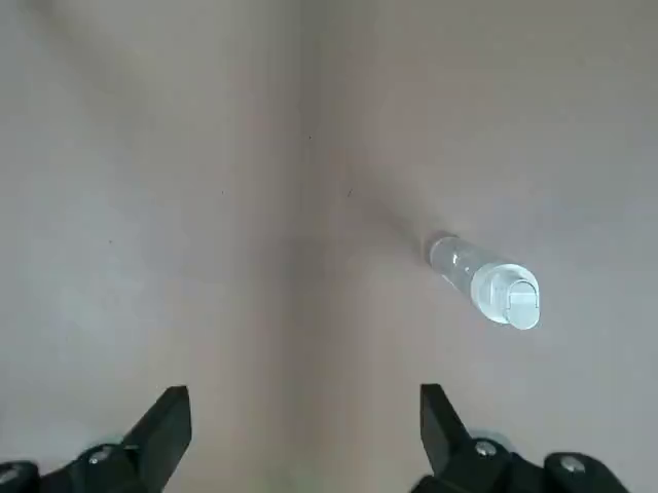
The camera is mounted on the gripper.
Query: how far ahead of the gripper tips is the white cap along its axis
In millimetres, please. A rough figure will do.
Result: 212
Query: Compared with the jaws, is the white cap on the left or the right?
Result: right
